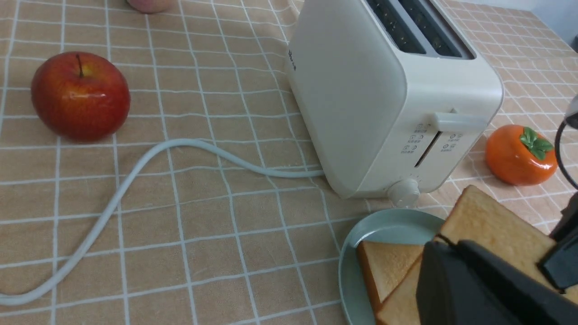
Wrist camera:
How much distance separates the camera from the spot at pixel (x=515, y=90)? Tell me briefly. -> 70.7 cm or so.
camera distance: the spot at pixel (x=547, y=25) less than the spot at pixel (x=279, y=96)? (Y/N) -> N.
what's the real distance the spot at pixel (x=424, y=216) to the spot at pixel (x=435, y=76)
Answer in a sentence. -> It comes to 15.7 cm.
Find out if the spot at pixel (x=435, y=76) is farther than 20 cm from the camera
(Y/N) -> Y.
